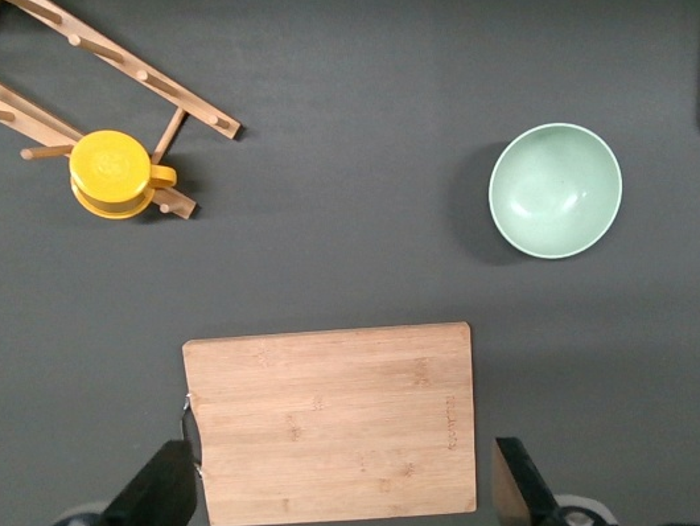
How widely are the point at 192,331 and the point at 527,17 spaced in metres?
0.506

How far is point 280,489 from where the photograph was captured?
61.9 cm

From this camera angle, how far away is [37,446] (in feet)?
2.093

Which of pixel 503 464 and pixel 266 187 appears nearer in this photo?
pixel 503 464

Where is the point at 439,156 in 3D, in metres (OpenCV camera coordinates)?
(0.098, -0.116, 0.560)

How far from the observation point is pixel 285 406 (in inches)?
23.62

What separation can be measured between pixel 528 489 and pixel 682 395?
1.973ft

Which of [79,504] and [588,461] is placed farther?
[79,504]

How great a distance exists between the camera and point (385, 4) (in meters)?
0.539

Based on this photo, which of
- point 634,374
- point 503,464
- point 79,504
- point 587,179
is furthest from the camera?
point 79,504

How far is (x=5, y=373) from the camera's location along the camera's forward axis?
0.625 metres

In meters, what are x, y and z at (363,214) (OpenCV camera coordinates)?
(0.016, -0.054, 0.574)

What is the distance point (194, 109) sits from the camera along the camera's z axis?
538 millimetres

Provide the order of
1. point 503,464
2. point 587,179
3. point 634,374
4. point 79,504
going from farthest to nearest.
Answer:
point 79,504 → point 634,374 → point 587,179 → point 503,464

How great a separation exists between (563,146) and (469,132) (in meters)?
0.099

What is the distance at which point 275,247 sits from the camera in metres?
0.585

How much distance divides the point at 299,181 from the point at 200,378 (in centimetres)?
25.5

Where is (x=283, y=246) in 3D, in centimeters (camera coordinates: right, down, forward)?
(-7.5, -1.8, 58.4)

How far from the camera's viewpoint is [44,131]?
20.47 inches

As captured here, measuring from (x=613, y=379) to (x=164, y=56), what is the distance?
62.5 centimetres

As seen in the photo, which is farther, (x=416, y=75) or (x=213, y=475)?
(x=213, y=475)

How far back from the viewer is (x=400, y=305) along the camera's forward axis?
58.8cm

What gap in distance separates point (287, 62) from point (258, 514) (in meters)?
0.530
